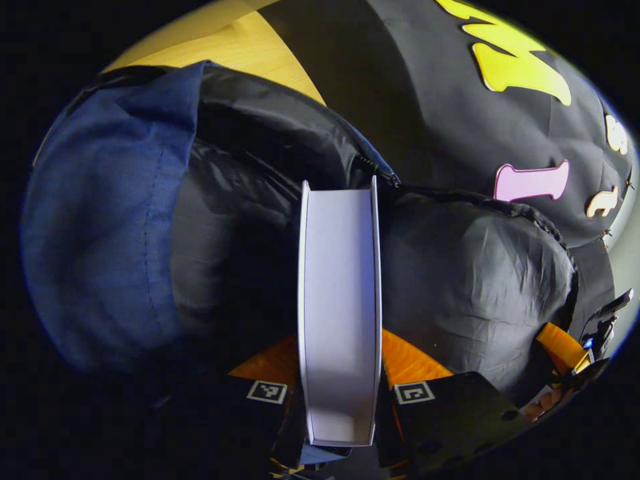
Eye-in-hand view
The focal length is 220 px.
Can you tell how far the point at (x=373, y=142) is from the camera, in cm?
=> Its depth is about 41.6 cm.
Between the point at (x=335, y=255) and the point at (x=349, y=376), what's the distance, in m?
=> roughly 0.071 m
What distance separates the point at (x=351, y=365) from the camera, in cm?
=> Around 8.6 cm.
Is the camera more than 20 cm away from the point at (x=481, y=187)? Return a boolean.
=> True
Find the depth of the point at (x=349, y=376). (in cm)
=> Approximately 8.4 cm.
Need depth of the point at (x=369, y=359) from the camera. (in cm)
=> It's 8.6 cm away.
